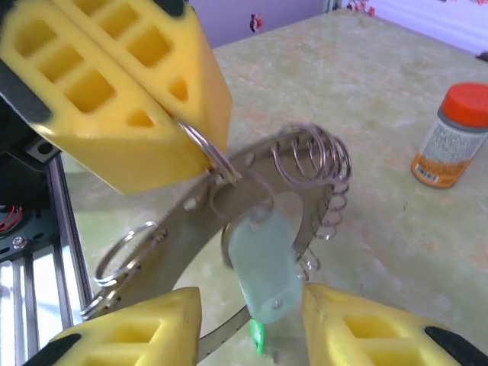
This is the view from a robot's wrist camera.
| the bottle at 458,133 lateral offset from the gripper axis | right: 0.21 m |
| jaw tips to the bottle at 458,133 forward along the gripper's pointing direction | 0.21 m |
